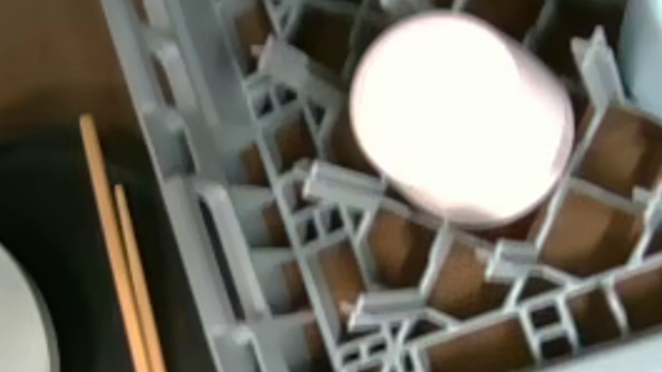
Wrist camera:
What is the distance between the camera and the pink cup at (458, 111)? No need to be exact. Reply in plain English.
28 centimeters from the camera.

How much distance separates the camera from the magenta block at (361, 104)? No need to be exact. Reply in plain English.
I can't spot any magenta block.

